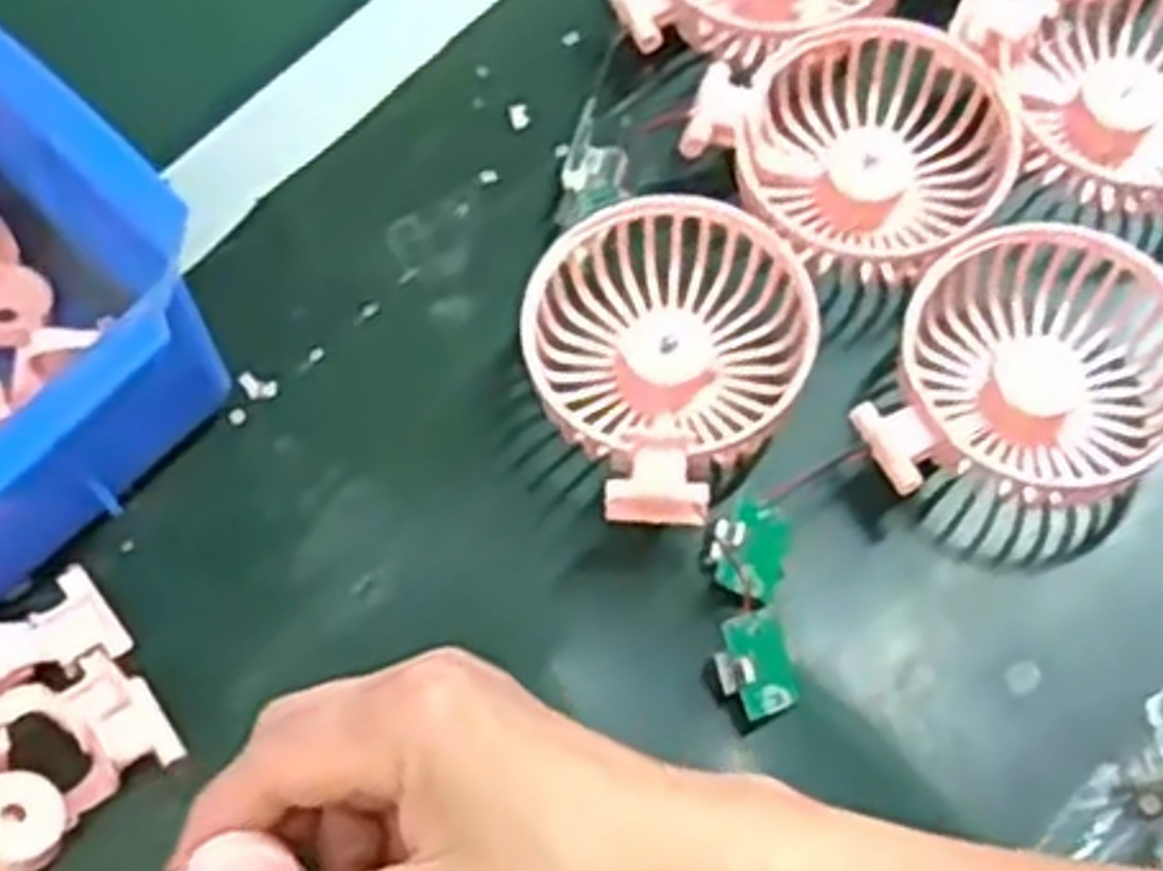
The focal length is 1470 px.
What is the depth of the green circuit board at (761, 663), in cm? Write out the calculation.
Edges: (748, 608), (748, 733)
Real span ≈ 3.7 cm
Apparent span = 733 - 608 = 125 px
Distance = focal length * real span / apparent span = 1470 * 3.7 / 125 = 43.5 cm
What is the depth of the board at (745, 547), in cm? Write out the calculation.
Edges: (745, 500), (746, 606)
Real span ≈ 3.2 cm
Apparent span = sqrt((746 - 745)^2 + (606 - 500)^2) = 106 px
Distance = focal length * real span / apparent span = 1470 * 3.2 / 106 = 44.4 cm
